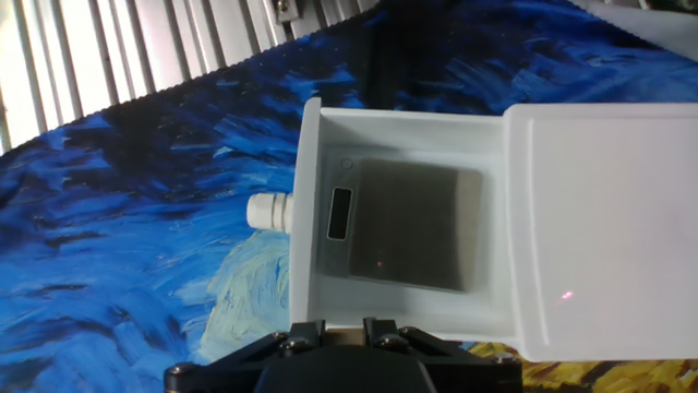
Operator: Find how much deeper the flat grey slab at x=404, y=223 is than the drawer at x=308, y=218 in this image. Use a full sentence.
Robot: The difference in camera distance, the flat grey slab at x=404, y=223 minus the drawer at x=308, y=218, is 2.8 inches.
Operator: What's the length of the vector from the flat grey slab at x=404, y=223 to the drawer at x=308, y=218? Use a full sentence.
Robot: The distance of the flat grey slab at x=404, y=223 from the drawer at x=308, y=218 is about 4.0 inches.
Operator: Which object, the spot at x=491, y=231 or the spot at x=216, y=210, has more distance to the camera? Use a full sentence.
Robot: Between the spot at x=491, y=231 and the spot at x=216, y=210, the greater distance from the camera belongs to the spot at x=216, y=210.
